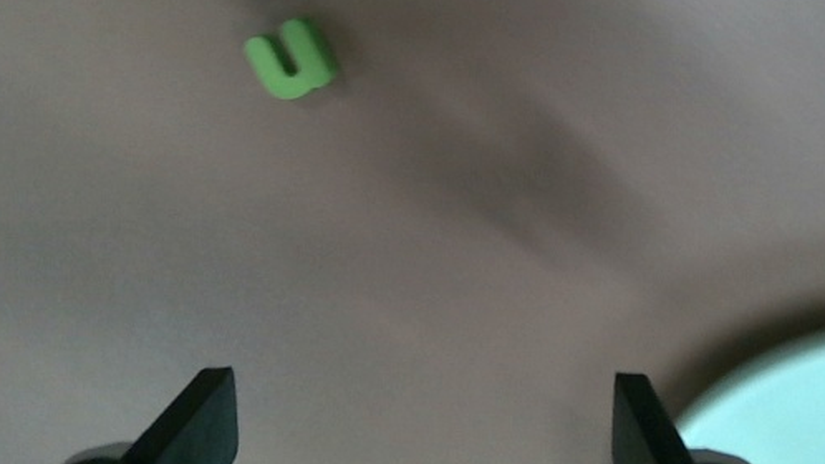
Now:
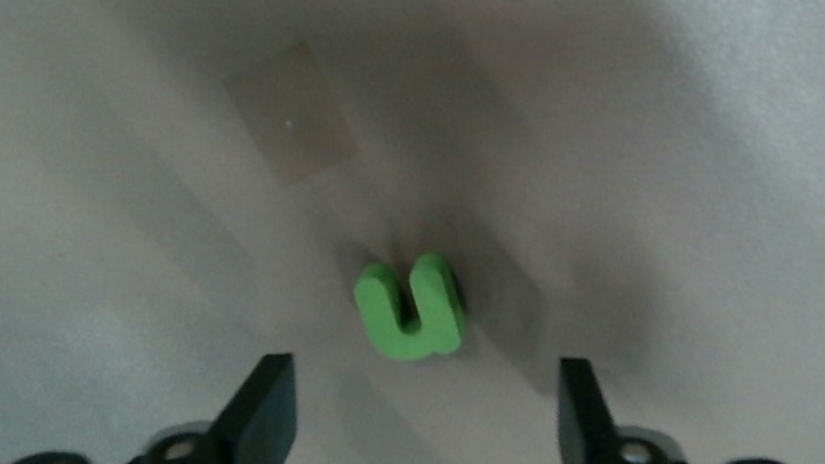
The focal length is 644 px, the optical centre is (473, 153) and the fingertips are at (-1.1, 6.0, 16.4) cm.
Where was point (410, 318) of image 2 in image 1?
[295, 69]
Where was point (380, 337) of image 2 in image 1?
[271, 83]
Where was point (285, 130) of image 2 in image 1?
out of view
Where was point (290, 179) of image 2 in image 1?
out of view
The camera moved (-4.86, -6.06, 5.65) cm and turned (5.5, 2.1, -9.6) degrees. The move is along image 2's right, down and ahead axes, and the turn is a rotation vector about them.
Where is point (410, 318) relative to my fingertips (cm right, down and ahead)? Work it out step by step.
Same point in image 1: (295, 69)
Lens distortion: small
Without the rotation = (295, 69) rotated by (-5.5, -2.1, 9.6) degrees = (283, 100)
Disparity in y = 100 - 318 = -218 px
Pixels from centre = 100 - 153 = -53 px
Depth = (focal length · move down - pixels from centre · move ahead) / disparity = (644 · (-6.06) - (-53) · 5.65) / (-218) = (-3902.64 - (-299.45)) / (-218) = -3603.19 / (-218) = 16.5 cm
Right of the camera = (x - centre x) · depth / focal length = (410 - 473) · 16.5 / 644 = -1.6 cm
Down from the camera = (y - centre y) · depth / focal length = (318 - 153) · 16.5 / 644 = 4.2 cm
From the fingertips = (right, down, depth) - fingertips = (-1.6, 4.2, 16.5) - (-1.1, 6.0, 16.4) = (-0.5, -1.8, 0.1) cm
If I closed now, would that point be between the fingertips? maybe
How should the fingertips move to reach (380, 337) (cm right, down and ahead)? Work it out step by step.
Same point in image 1: (271, 83)
Lens distortion: small
Without the rotation = (271, 83) rotated by (-5.5, -2.1, 9.6) degrees = (256, 110)
Disparity in y = 110 - 337 = -227 px
Pixels from centre = 110 - 153 = -43 px
Depth = (focal length · move down - pixels from centre · move ahead) / disparity = (644 · (-6.06) - (-43) · 5.65) / (-227) = (-3902.64 - (-242.95)) / (-227) = -3659.69 / (-227) = 16.1 cm
Right of the camera = (x - centre x) · depth / focal length = (380 - 473) · 16.1 / 644 = -2.3 cm
Down from the camera = (y - centre y) · depth / focal length = (337 - 153) · 16.1 / 644 = 4.6 cm
From the fingertips = (right, down, depth) - fingertips = (-2.3, 4.6, 16.1) - (-1.1, 6.0, 16.4) = (-1.2, -1.4, -0.3) cm
If I closed now, would that point be between the fingertips? maybe
